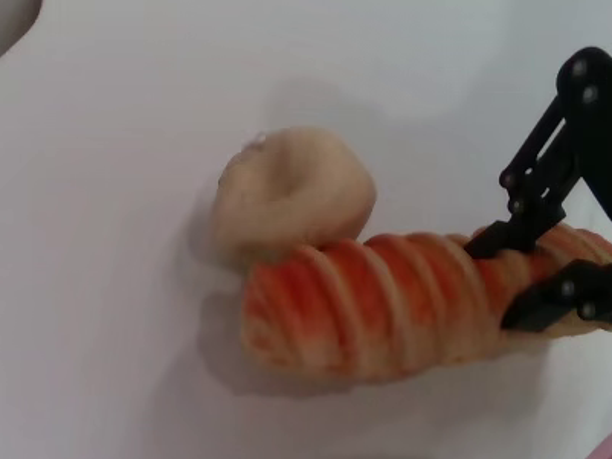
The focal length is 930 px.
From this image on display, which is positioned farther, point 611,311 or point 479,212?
point 479,212

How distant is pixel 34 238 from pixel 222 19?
15.1 centimetres

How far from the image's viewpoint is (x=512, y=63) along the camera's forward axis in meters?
0.46

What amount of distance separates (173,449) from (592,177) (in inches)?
6.34

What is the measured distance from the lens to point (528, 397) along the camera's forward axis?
34.9 centimetres

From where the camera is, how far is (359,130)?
1.365ft

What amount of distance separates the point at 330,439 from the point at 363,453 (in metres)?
0.01

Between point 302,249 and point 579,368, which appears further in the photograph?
point 579,368

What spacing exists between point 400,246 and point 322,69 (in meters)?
0.15

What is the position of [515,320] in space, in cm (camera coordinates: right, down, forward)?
(6.6, 2.9, 30.0)

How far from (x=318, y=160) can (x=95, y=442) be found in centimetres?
12.6

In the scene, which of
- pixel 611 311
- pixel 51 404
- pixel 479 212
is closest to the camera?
pixel 611 311

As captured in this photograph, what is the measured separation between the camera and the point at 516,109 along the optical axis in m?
0.44

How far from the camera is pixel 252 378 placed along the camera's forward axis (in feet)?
1.10

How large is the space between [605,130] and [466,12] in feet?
0.78

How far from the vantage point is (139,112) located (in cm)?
40.2

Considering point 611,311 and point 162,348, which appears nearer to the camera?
point 611,311

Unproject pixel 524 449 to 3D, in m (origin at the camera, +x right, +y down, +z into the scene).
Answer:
(0.077, 0.078, 0.336)

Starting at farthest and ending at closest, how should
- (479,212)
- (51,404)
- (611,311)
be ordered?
1. (479,212)
2. (51,404)
3. (611,311)

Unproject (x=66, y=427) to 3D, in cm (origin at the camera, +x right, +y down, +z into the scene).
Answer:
(-8.2, 6.8, 31.1)

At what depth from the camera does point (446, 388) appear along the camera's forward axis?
34.6 centimetres

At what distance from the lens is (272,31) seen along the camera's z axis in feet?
1.46

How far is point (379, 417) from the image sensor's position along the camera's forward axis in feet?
1.10
